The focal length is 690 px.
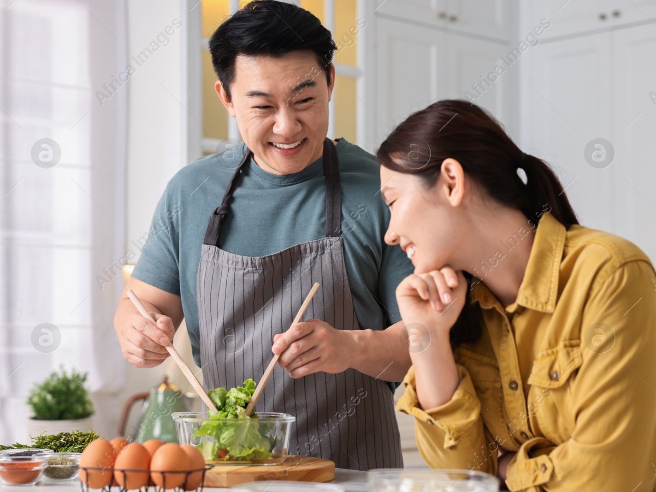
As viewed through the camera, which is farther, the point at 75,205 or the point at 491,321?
the point at 75,205

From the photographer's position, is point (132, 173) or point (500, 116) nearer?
point (132, 173)

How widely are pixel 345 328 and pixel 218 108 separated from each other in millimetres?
1699

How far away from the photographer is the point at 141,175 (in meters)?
3.05

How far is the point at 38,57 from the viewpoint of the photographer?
278cm

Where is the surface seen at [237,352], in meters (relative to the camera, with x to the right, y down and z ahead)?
(-0.21, 0.24, 1.57)

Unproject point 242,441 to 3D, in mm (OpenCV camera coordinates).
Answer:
(-144, 330, 1165)

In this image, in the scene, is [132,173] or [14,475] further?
[132,173]

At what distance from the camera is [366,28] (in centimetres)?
333

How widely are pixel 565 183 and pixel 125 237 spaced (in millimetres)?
2292

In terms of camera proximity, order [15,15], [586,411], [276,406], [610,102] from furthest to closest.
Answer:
[610,102] → [15,15] → [276,406] → [586,411]

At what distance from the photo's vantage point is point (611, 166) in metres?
3.48

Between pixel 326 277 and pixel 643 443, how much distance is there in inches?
28.8

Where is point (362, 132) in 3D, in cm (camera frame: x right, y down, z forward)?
(17, -55, 332)

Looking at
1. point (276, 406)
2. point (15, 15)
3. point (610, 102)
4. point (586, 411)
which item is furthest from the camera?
point (610, 102)

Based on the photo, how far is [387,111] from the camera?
135 inches

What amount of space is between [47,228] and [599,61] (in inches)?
108

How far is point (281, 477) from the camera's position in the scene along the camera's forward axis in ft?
3.74

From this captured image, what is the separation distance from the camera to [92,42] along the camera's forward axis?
2.89 meters

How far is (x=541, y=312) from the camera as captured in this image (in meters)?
1.19

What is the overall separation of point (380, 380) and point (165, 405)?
1373 mm

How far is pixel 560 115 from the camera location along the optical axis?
368 centimetres

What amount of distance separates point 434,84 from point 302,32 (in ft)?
7.25
